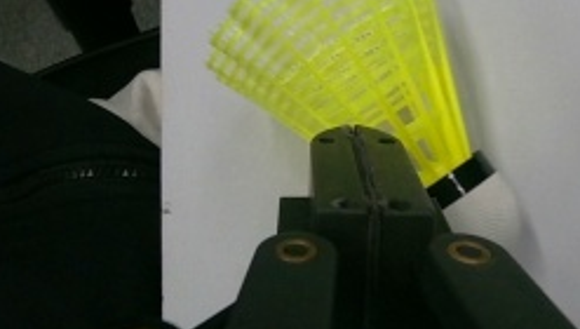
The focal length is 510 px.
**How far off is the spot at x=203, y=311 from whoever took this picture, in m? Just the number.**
0.146

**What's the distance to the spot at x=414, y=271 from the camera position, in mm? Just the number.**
75

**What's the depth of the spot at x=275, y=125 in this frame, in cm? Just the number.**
16.2

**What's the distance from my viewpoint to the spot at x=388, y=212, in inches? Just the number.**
3.0

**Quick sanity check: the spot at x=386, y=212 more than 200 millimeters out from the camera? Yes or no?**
No.

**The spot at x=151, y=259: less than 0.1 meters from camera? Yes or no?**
No.

